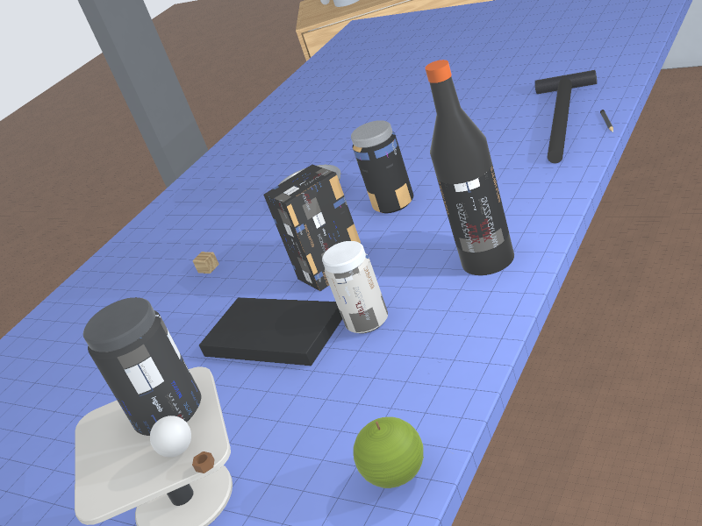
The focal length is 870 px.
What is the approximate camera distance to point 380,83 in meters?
1.933

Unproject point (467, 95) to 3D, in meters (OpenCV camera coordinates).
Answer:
(0.233, -0.337, 1.738)

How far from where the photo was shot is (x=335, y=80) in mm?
2038

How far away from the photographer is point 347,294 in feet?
3.742

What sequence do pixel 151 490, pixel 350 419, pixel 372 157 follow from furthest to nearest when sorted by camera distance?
pixel 372 157
pixel 350 419
pixel 151 490

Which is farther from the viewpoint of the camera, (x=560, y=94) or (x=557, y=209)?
(x=560, y=94)

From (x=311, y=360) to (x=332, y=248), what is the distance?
0.152 metres

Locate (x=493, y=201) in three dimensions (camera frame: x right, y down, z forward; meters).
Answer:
(0.190, -0.083, 1.157)

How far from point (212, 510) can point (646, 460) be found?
4.048ft

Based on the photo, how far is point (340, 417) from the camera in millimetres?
1055

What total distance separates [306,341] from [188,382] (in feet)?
0.804

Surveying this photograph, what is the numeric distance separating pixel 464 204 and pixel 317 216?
0.228 meters

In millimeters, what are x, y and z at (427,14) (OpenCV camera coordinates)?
(198, -642, 2236)

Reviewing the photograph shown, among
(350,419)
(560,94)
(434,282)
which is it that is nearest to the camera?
(350,419)

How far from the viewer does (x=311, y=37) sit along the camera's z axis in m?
2.544

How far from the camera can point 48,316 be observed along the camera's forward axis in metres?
1.497

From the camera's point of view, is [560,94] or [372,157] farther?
[560,94]

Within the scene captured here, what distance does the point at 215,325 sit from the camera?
126.7cm

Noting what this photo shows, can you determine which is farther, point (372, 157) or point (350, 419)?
point (372, 157)

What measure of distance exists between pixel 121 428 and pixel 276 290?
0.409 m

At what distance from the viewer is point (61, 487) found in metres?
1.104

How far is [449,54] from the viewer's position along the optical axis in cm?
195.2

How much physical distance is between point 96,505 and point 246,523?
0.164m
